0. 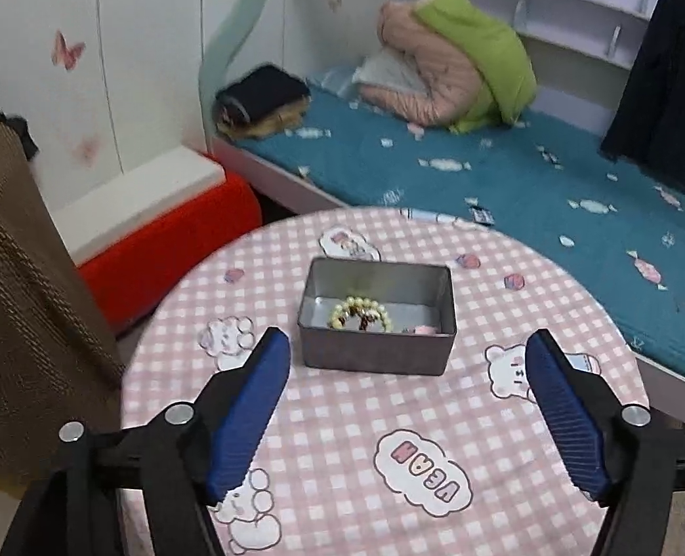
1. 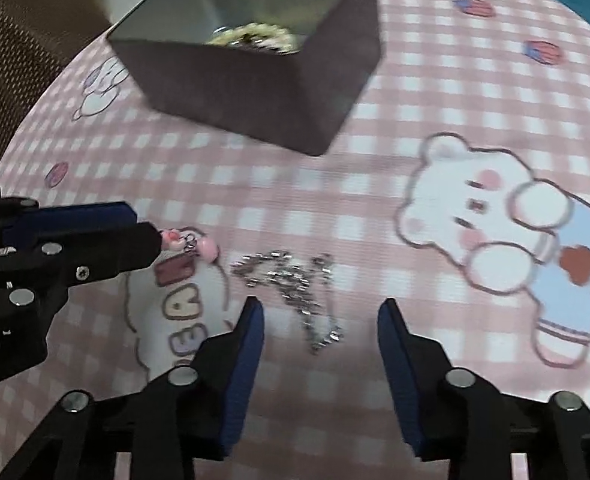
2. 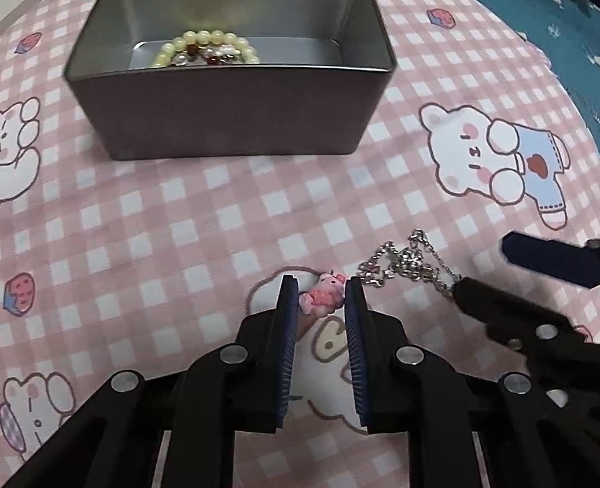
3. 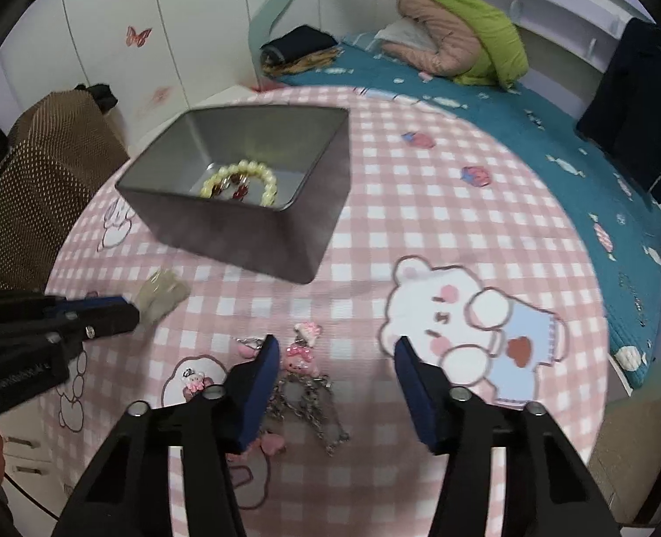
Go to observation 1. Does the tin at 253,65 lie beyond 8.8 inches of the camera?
No

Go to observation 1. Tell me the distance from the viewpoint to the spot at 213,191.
7.7 inches

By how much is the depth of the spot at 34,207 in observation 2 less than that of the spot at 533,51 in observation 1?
1.0 inches

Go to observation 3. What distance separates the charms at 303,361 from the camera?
5.5 inches

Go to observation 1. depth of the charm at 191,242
7.3 inches

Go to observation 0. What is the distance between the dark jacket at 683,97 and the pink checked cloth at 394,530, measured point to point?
62.1 inches

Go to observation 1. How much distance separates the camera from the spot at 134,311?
7.0 inches

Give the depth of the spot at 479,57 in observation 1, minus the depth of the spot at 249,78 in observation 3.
-35.7 inches

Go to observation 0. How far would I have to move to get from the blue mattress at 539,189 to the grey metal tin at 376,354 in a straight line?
40.7 inches

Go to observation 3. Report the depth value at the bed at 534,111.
32.1 inches

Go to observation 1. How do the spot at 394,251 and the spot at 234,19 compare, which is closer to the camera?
The spot at 394,251

